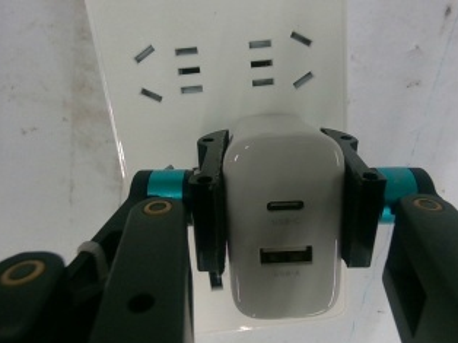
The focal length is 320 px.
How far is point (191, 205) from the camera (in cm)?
8.0
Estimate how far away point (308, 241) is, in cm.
8.9
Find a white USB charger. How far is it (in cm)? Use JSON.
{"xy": [283, 219], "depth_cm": 8.7}
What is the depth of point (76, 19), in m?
0.13
